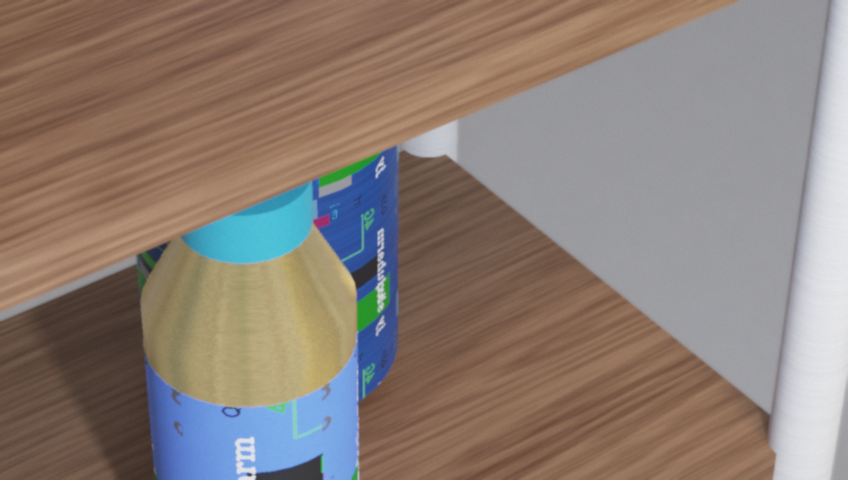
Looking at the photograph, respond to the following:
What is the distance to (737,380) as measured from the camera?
85.60 inches

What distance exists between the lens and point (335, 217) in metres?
0.567

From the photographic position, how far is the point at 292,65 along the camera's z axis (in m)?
0.453

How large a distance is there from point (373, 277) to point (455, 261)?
0.260 ft

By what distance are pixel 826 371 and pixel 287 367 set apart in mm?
149

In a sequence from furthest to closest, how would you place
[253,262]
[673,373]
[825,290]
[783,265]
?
[783,265] > [673,373] > [825,290] > [253,262]

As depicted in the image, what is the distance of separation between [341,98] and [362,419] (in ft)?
0.607

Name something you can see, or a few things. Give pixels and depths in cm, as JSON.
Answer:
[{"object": "bottle", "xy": [253, 350], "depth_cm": 50.8}]

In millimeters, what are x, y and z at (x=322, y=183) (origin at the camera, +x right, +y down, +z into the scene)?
(-24, -14, 558)

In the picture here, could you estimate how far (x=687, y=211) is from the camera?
237.7cm

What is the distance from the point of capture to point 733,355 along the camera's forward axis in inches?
86.70

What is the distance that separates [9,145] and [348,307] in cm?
11.4

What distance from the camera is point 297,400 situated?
519 mm

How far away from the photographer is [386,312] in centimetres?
60.4

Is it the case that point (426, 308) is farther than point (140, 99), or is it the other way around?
point (426, 308)

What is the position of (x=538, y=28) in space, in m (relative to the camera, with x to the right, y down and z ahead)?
(0.023, -0.042, 0.464)

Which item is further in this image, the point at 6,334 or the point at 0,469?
the point at 6,334

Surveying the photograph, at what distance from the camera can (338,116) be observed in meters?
0.440
